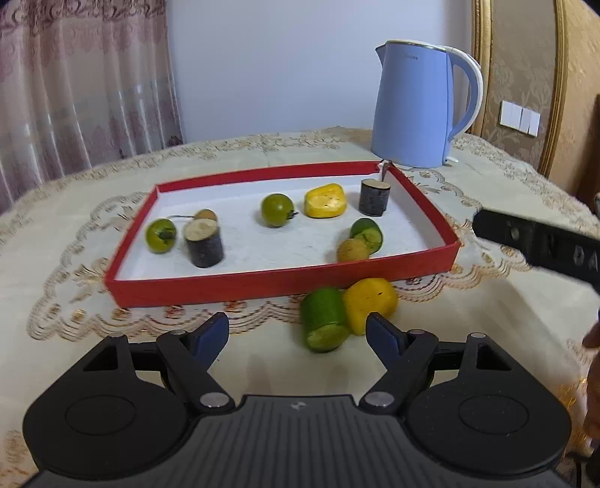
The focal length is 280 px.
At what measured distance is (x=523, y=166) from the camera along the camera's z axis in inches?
20.91

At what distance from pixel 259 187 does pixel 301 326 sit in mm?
212

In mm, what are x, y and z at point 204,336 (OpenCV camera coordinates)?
(-38, 35, 106)

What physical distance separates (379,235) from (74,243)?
0.377 meters

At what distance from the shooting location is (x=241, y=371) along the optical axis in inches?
6.81

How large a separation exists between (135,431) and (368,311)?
0.167 m

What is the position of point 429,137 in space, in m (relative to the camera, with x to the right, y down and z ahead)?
(0.230, -0.197, 0.428)

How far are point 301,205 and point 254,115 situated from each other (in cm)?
96.9

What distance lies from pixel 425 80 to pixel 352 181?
0.765ft

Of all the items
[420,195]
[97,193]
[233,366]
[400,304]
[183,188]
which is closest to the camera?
[233,366]

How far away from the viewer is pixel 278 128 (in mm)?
1147

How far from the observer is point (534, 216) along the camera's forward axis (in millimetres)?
332

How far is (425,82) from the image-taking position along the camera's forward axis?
37.2cm

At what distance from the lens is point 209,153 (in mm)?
504

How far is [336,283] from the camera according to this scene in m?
0.220

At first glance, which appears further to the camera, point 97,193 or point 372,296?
point 97,193

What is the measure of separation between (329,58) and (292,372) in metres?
1.135

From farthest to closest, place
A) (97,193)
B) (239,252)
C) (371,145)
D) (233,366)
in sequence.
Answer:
1. (371,145)
2. (97,193)
3. (239,252)
4. (233,366)

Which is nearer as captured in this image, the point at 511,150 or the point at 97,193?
the point at 97,193

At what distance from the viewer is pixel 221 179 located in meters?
0.346

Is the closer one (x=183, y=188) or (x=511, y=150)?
(x=183, y=188)

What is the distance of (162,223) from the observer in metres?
0.256

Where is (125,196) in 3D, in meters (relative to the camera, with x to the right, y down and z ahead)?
(-0.279, -0.086, 0.386)
